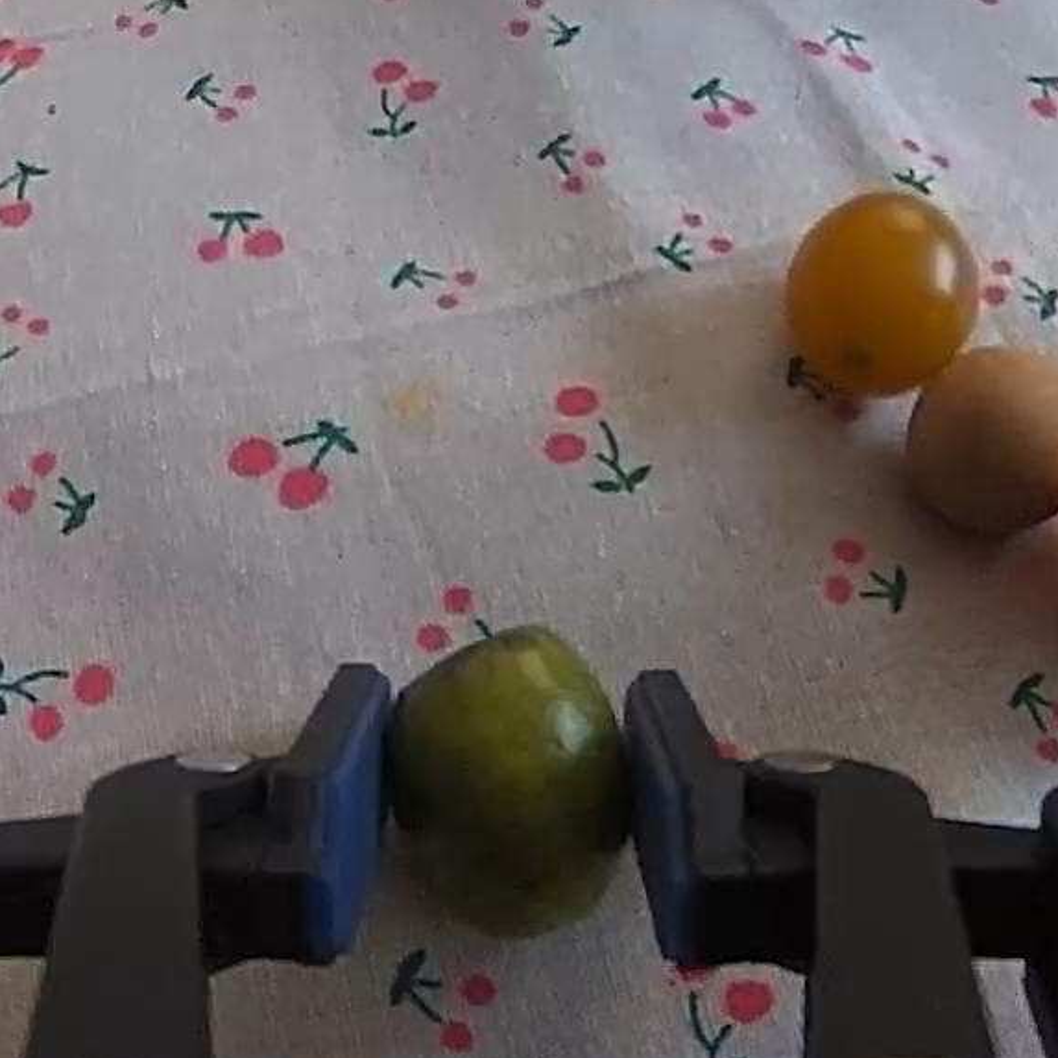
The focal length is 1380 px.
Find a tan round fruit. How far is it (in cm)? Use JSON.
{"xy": [1005, 429], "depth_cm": 17.5}
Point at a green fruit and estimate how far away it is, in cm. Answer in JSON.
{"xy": [503, 754], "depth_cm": 13.6}
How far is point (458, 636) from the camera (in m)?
0.178
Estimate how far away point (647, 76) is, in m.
0.239
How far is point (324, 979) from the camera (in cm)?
15.1
